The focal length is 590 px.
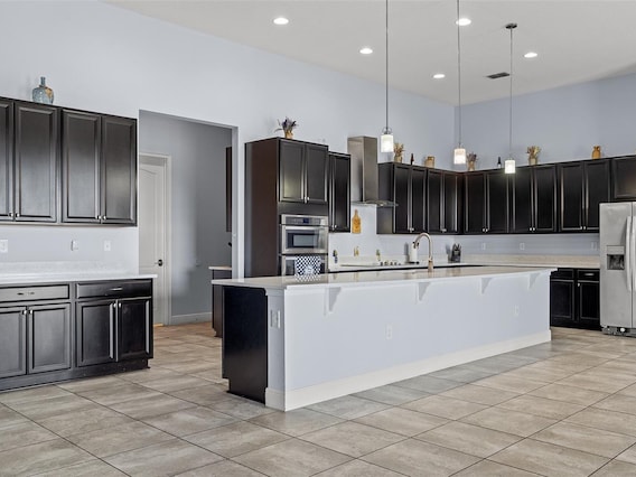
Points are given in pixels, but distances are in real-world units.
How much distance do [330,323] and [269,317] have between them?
1.69 ft

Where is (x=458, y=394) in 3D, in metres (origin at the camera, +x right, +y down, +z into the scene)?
(1.10, 1.23, 4.66)

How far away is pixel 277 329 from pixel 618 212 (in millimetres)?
5507

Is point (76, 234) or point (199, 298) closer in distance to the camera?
point (76, 234)

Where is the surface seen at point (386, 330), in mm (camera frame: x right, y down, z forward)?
(586, 786, 5044)

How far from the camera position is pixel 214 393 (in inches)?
185

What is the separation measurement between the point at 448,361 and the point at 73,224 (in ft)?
12.2

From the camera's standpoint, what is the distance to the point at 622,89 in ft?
27.6

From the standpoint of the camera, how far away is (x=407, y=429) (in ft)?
12.4

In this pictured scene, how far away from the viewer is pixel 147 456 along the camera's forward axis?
3298mm

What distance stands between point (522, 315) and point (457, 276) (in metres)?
1.77

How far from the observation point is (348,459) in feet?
10.6

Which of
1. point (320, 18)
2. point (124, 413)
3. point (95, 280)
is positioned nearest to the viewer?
point (124, 413)

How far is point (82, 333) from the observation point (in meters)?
5.18

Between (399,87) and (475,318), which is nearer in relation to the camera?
(475,318)

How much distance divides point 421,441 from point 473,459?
0.37 metres

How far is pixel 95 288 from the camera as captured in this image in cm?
526

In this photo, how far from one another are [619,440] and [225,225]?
701cm

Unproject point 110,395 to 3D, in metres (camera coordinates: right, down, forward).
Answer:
(-1.63, 1.23, 4.66)

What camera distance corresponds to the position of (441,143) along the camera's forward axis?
10.1 metres

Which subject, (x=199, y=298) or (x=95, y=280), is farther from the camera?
(x=199, y=298)

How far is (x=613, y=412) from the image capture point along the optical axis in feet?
13.6

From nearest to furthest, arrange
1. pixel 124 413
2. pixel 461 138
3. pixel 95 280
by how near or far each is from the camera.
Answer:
pixel 124 413 < pixel 95 280 < pixel 461 138
